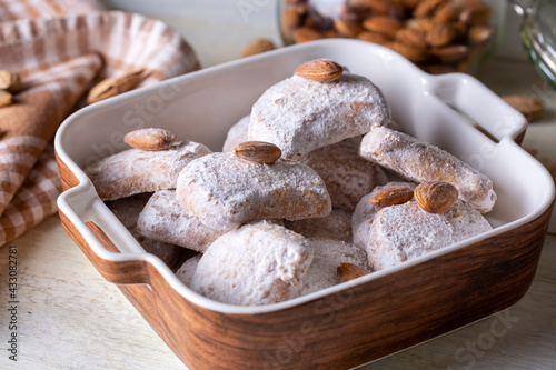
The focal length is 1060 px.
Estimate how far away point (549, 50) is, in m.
0.652
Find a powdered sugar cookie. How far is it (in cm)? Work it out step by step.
Position in the image: (249, 191)
Opposite edges: (177, 188), (329, 196)
Size in pixels = √((329 - 177)² + (196 - 188)²) = 152 px
Physical size ≈ 6.7 cm
Depth = focal length × physical size / size in pixels = 1060 × 6.7 / 152 = 46.7 cm
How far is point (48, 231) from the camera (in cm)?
57.7
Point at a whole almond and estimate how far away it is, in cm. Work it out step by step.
Position in the image: (113, 87)
Opposite edges: (87, 98), (142, 71)
Size in pixels = √((142 - 87)² + (98 - 71)²) = 61 px
Physical size ≈ 3.8 cm
Depth = focal length × physical size / size in pixels = 1060 × 3.8 / 61 = 66.0 cm
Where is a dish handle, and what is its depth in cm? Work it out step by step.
Position in the image: (479, 106)
Opposite edges: (432, 76), (524, 135)
Size in pixels = √((524 - 432)² + (135 - 76)²) = 109 px
Physical size ≈ 5.6 cm
Depth = focal length × physical size / size in pixels = 1060 × 5.6 / 109 = 54.5 cm
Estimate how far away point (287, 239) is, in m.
0.440
